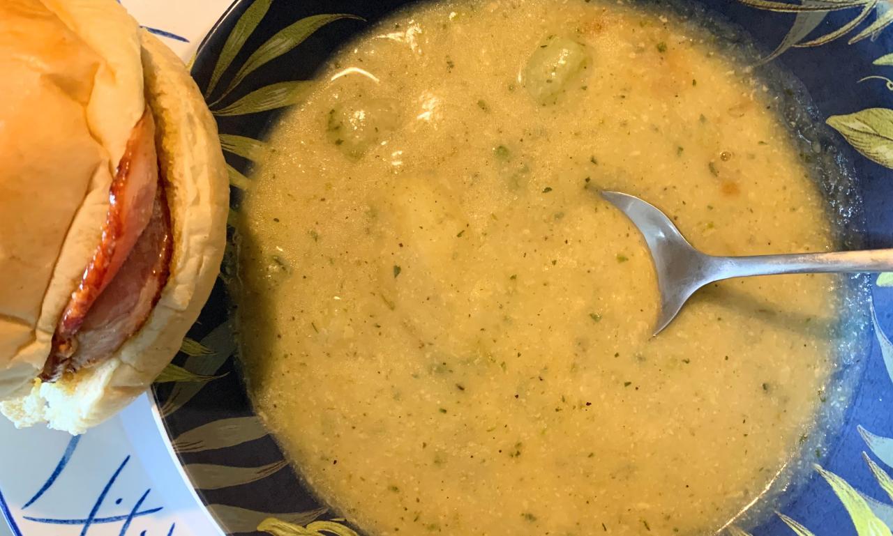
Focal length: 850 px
Question: Order the potato piece @ (361, 124) and the bacon slice @ (112, 242) by distance to the camera: which is closest?
Answer: the bacon slice

Question: What's the length of the vector from pixel (646, 263) to the bacon slice @ (112, 242)? Give it in centimetres.
Answer: 14.9 cm

Question: Between pixel (326, 250) and the potato piece @ (361, 124), how far is it? Give it in centimetres.
Answer: 4.0 cm

Question: What distance is pixel (646, 263) from the camera at? Give it in centimetres.
Answer: 25.5 cm

